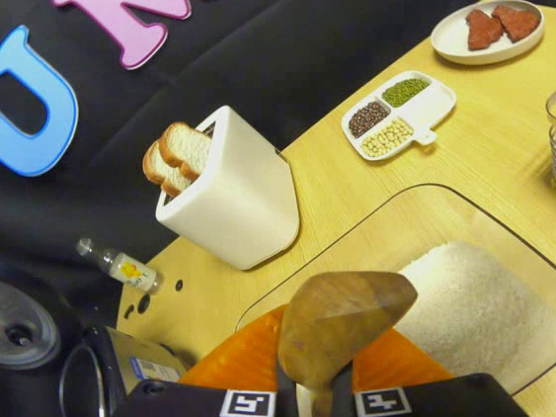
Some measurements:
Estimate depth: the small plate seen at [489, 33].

33.8 centimeters

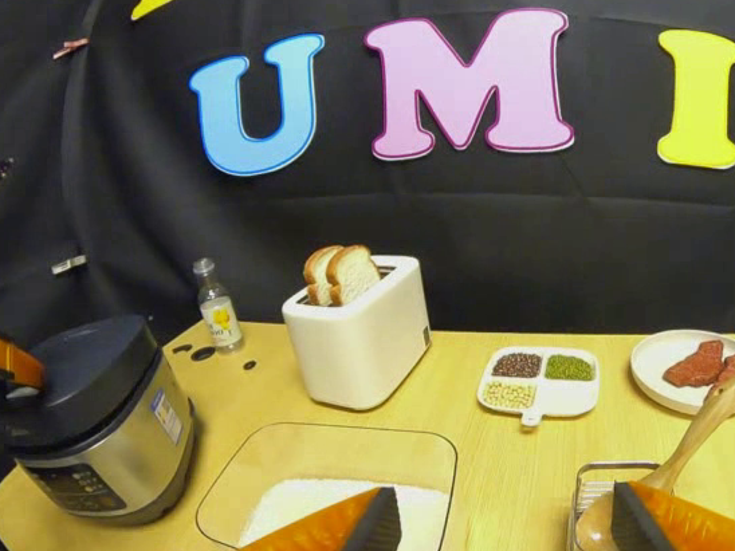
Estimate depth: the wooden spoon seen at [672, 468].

19.8 centimeters

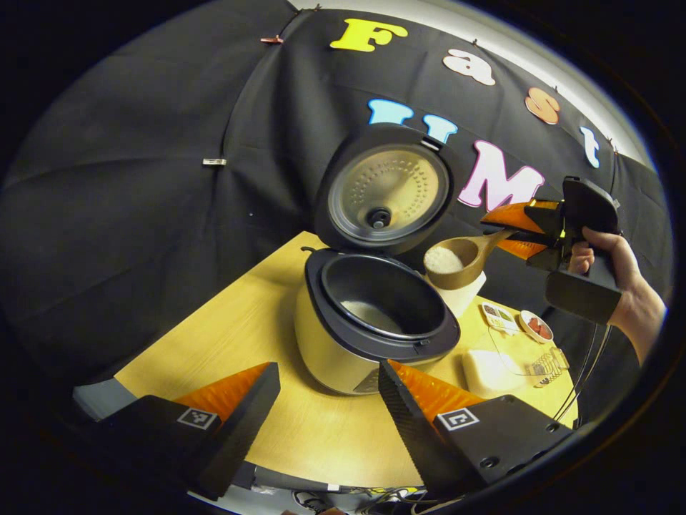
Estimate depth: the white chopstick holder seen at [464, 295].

55.6 centimeters

